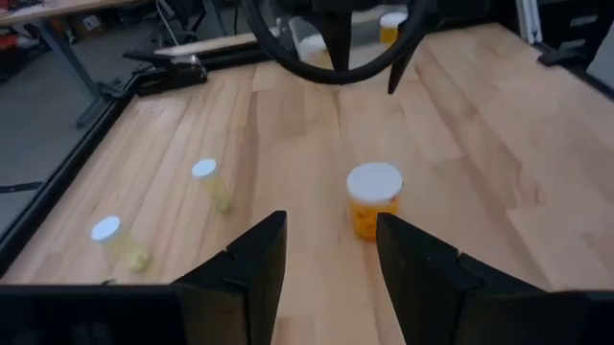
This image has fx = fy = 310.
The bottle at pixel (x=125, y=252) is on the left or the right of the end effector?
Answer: left
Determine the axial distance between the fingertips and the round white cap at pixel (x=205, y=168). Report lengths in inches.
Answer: 7.9
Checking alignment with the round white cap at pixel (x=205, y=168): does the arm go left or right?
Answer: left
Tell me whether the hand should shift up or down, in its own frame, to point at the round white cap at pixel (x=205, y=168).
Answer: down
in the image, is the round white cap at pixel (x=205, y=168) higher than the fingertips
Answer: yes
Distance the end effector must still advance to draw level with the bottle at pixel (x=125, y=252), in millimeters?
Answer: 152
